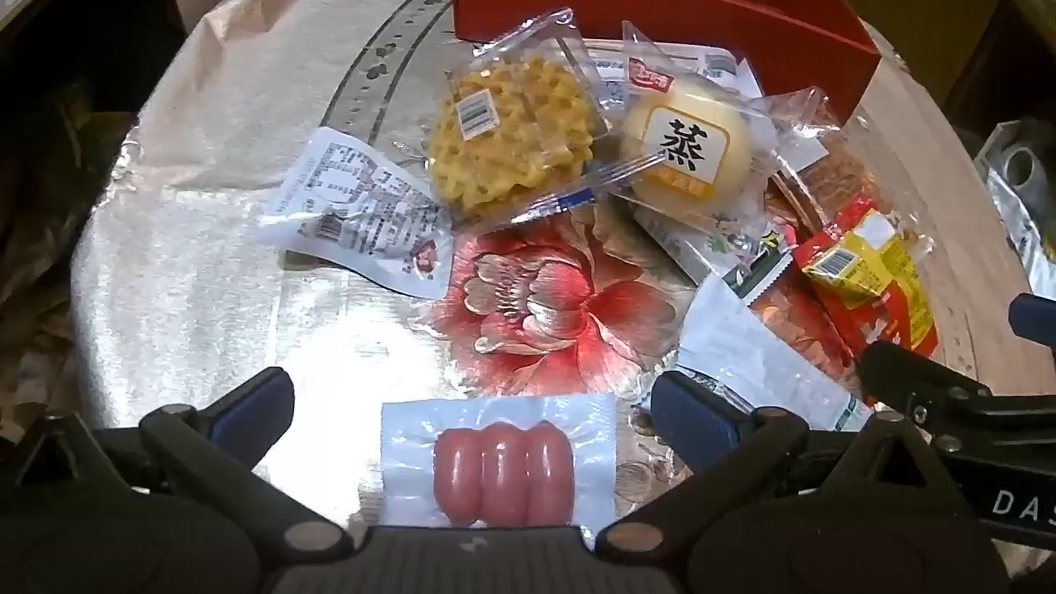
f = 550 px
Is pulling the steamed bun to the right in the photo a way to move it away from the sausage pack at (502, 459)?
yes
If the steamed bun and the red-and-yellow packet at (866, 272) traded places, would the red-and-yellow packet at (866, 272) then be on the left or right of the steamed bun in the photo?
left
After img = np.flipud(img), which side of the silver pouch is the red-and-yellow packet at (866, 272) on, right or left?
right
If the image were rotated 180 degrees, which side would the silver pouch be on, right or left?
right
